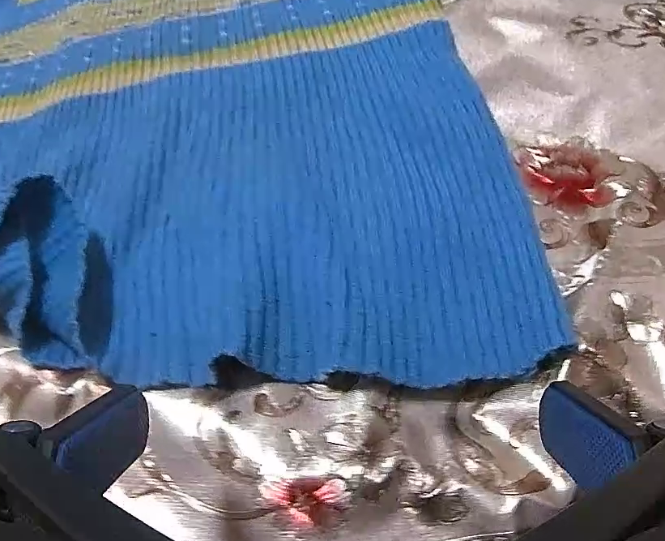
What's the distance from my viewpoint to pixel (441, 517)?
0.183 m
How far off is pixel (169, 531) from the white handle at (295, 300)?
white handle not visible
Determine the distance from pixel (179, 496) to the blue sweater at (223, 186).
0.136 m
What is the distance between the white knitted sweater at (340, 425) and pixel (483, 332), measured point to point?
no white knitted sweater in view
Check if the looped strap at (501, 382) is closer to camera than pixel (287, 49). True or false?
not in view
